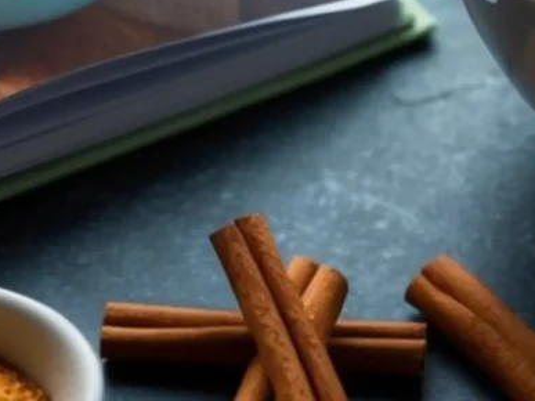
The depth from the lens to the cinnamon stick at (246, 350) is 54.9 centimeters.
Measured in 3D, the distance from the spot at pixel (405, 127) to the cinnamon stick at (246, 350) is 7.8 centimeters.
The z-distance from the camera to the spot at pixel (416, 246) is 58.3 centimeters.
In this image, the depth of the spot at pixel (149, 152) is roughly 60.1 centimeters.
